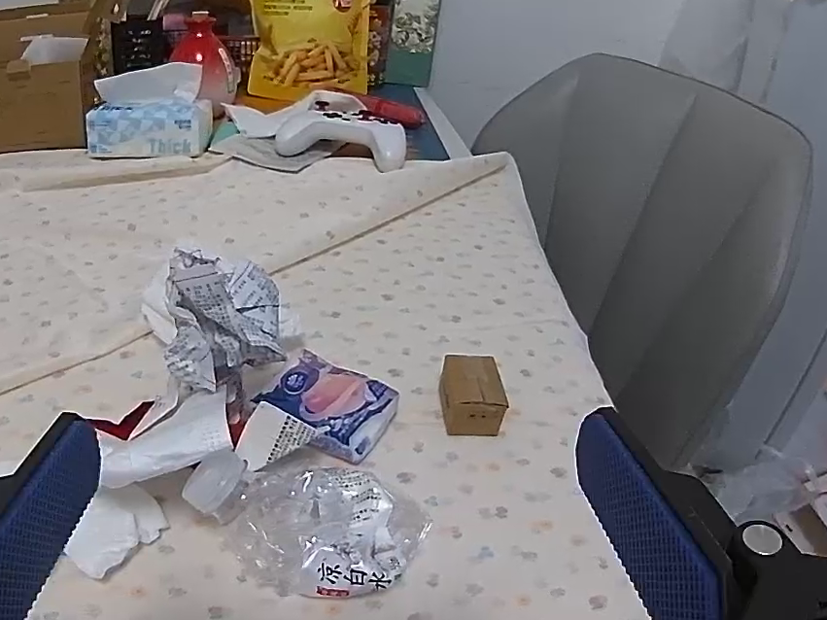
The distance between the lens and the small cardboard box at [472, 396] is 32.7 centimeters.
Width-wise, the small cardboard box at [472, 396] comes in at 3.9 centimeters.
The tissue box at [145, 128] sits 64.7 centimeters from the camera.
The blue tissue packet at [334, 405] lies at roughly 32.2 centimeters from the camera.
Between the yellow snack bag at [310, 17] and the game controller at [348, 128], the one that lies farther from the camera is the yellow snack bag.
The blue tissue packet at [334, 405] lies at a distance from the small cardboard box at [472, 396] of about 7.9 centimeters.
